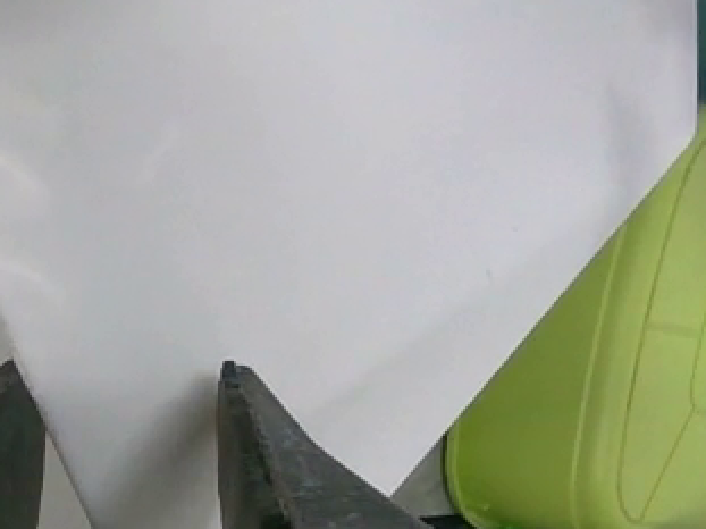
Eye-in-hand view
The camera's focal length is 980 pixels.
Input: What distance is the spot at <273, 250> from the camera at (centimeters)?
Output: 16.5
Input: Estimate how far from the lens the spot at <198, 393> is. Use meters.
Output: 0.150
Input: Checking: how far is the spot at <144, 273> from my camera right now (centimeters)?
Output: 14.2
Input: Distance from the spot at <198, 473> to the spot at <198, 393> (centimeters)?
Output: 1.2
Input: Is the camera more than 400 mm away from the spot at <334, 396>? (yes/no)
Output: No.
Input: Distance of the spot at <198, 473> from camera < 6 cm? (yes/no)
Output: No.
